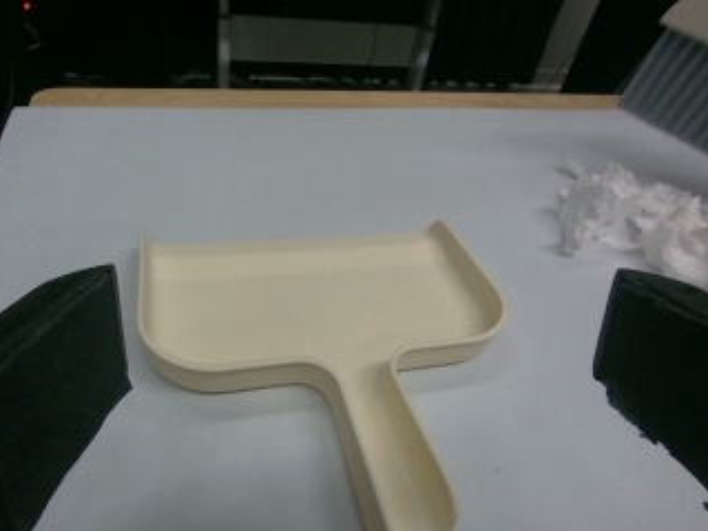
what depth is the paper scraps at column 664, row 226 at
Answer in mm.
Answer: about 336 mm
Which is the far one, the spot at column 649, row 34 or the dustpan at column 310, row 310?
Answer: the spot at column 649, row 34
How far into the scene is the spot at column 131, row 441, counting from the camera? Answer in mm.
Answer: about 171 mm
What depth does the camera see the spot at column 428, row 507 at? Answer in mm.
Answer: about 172 mm
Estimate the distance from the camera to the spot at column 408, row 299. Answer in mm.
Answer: about 258 mm
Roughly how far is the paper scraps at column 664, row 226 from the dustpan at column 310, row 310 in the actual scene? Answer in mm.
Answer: about 253 mm
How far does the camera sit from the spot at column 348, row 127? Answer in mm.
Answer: about 424 mm
